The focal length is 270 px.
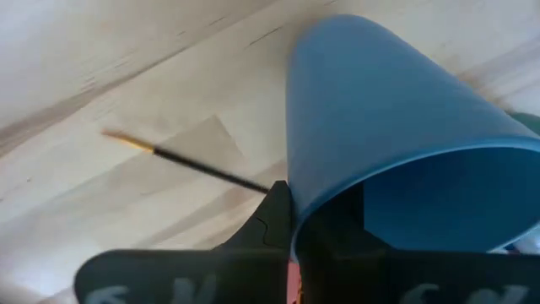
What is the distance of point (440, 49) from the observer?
0.20 meters

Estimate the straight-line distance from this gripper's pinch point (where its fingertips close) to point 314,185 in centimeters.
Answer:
3.1

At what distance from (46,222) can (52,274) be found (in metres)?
0.07

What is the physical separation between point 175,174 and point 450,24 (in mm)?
230

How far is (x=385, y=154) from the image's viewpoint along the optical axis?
0.07 metres

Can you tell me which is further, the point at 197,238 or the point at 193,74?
the point at 197,238

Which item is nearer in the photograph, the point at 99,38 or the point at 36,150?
the point at 99,38

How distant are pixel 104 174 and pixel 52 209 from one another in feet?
0.17

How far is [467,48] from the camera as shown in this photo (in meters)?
0.21

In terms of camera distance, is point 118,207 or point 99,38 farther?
point 118,207

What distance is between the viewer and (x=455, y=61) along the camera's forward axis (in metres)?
0.21

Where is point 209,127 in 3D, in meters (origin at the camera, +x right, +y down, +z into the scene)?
(-0.041, -0.018, 0.195)

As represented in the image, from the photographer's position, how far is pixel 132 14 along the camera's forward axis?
142mm

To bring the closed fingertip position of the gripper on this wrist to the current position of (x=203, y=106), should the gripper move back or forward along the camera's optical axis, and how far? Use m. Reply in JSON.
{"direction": "forward", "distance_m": 0.075}

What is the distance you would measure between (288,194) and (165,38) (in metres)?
0.12

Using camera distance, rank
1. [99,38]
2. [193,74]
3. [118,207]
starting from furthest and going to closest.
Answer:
[118,207]
[193,74]
[99,38]

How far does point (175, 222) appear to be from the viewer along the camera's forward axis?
245mm

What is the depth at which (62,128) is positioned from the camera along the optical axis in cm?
16.9

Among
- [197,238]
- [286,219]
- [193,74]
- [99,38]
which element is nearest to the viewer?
[286,219]

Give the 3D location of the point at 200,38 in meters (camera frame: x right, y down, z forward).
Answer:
(-0.039, -0.067, 0.158)

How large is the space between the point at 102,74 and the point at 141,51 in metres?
0.03

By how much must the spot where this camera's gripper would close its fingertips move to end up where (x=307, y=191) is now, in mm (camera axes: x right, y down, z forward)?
(1, -7, -28)

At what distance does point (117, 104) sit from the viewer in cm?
16.8

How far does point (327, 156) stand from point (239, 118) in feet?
0.41

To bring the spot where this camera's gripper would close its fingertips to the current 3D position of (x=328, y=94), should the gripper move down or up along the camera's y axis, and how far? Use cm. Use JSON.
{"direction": "up", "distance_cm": 4.1}

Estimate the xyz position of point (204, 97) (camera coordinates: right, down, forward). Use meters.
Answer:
(-0.042, -0.037, 0.180)

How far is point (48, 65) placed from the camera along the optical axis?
146mm
